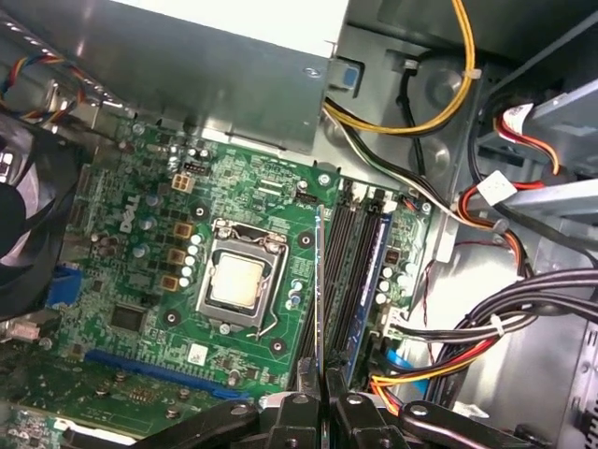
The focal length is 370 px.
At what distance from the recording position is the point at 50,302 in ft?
0.75

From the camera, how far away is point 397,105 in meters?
0.27

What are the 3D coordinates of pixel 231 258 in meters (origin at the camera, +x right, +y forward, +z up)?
(-0.045, 0.248, -0.019)

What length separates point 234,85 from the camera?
0.16 metres

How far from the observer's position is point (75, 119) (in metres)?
0.22

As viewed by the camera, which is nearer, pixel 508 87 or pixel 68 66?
pixel 68 66

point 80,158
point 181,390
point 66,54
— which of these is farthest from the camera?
point 181,390

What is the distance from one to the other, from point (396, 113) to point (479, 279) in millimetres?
136

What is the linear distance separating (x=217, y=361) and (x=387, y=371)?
0.11 metres

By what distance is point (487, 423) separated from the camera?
0.27 m

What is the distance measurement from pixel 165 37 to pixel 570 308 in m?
0.22

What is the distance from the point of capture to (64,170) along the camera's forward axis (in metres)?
0.19

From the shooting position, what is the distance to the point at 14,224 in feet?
0.54

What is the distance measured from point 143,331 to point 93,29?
0.613 feet

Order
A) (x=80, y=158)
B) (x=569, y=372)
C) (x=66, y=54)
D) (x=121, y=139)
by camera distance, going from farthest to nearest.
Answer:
(x=569, y=372)
(x=121, y=139)
(x=80, y=158)
(x=66, y=54)

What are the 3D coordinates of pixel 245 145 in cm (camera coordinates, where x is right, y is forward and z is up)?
(-3.7, 26.3, 6.0)

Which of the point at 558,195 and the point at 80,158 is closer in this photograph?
the point at 558,195

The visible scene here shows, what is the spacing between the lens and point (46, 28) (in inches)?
5.96

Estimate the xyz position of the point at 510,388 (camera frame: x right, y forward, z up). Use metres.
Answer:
(0.160, 0.275, -0.119)

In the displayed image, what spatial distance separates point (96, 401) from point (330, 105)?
0.22m

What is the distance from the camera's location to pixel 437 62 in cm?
26.7

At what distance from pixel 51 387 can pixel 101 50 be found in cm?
17.5

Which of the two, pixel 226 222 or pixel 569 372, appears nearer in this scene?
pixel 226 222
